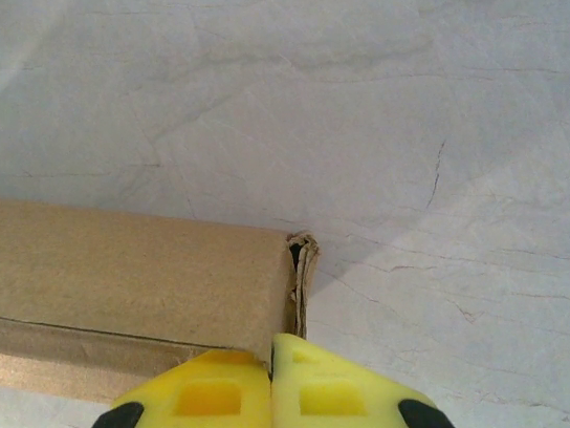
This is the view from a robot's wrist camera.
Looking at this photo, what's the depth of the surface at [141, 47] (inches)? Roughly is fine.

11 inches.

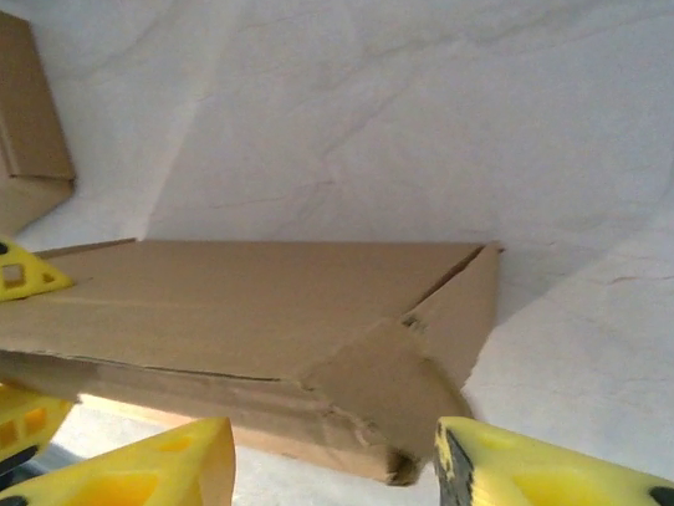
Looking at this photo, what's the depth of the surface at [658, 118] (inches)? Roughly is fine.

9 inches.

